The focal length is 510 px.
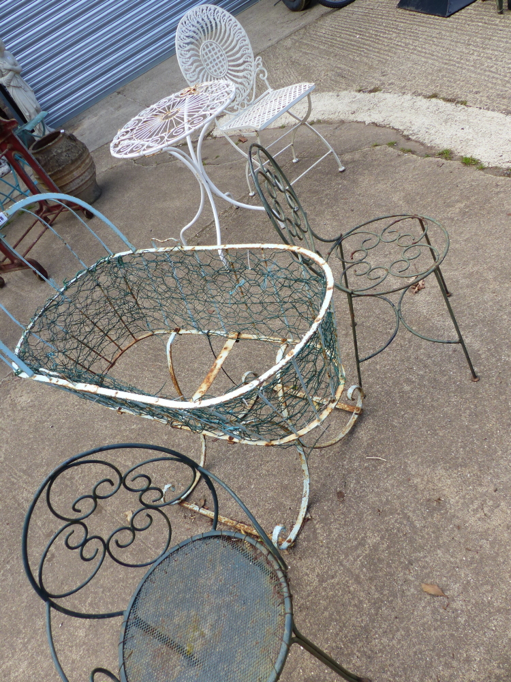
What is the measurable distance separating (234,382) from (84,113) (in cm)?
568

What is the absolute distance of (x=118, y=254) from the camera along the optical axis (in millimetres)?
2473

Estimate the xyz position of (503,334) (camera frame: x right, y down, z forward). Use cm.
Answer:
(115, -3, 238)

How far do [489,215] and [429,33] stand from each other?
2.87 m

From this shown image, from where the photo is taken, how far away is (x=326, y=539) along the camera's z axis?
2.04 meters

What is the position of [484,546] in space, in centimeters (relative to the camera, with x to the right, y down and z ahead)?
(81, 73, 183)

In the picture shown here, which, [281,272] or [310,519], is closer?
[310,519]

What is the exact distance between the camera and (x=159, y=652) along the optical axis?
4.85 ft

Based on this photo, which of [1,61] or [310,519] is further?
[1,61]

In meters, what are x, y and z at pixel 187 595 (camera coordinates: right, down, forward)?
(-0.21, 0.78, 1.58)

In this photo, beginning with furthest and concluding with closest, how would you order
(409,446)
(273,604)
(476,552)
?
(409,446) → (476,552) → (273,604)

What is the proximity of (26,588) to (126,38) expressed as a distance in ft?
22.3

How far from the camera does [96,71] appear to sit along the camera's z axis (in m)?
6.80

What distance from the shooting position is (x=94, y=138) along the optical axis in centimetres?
619

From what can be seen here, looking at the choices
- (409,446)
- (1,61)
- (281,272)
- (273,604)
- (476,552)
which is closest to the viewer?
(273,604)

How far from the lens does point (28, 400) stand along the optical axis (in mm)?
3318

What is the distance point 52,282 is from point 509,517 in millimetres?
2307

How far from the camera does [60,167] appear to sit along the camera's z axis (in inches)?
182

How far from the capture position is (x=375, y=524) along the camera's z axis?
2014 millimetres

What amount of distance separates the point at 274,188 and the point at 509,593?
1.75 metres

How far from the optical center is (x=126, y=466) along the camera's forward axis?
2.67 meters

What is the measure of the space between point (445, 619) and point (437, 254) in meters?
1.38

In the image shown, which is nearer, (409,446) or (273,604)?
(273,604)
